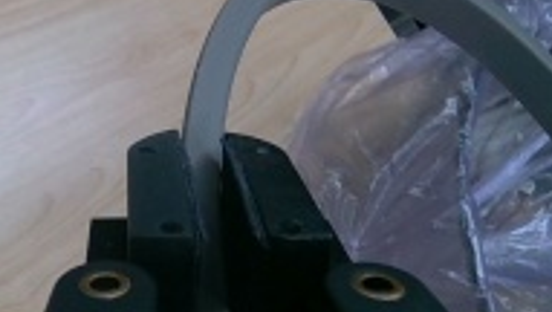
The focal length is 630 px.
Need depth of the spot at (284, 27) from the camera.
Estimated at 57.4cm.
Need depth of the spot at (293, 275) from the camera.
Estimated at 8.1cm.
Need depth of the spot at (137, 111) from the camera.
Estimated at 44.3cm.
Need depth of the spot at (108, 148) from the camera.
Estimated at 41.8cm.
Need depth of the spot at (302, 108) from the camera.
Estimated at 55.2cm.
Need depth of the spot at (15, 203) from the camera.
Estimated at 36.3cm.
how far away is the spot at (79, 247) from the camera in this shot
Close to 38.2cm.
